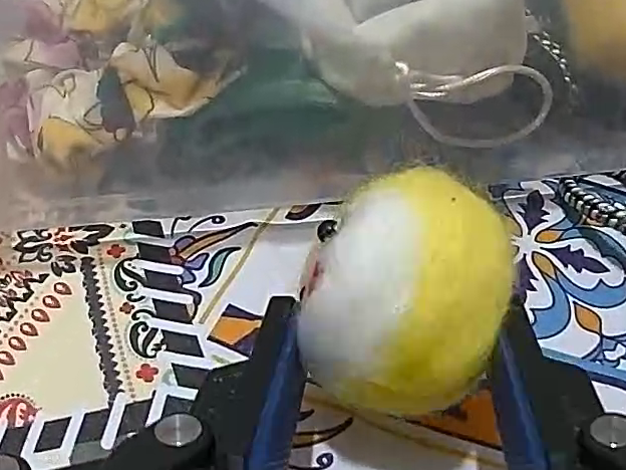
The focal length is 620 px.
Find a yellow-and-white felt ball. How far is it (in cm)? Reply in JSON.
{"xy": [405, 296], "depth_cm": 10.0}
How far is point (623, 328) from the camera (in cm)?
16.8
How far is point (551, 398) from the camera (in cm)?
8.8
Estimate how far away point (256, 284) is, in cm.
15.9
